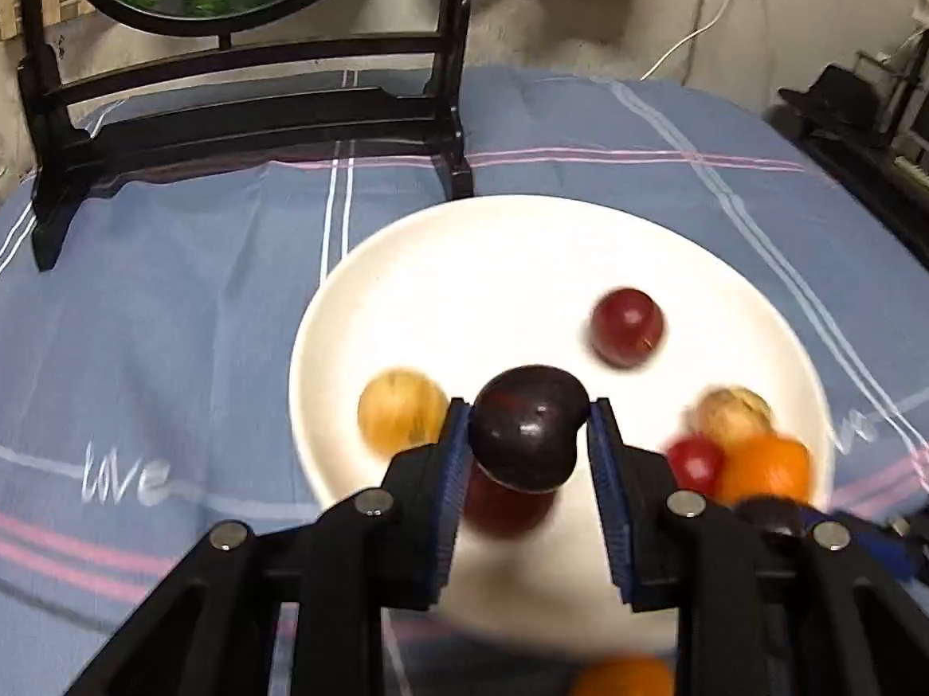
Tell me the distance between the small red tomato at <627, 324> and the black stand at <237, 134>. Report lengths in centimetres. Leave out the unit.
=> 30.9
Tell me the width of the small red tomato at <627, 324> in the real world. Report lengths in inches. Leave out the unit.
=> 1.5
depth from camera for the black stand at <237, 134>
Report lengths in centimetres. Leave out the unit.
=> 31.1
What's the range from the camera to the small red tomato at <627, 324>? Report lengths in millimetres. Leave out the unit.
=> 230
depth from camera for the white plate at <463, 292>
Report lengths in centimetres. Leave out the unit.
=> 26.4
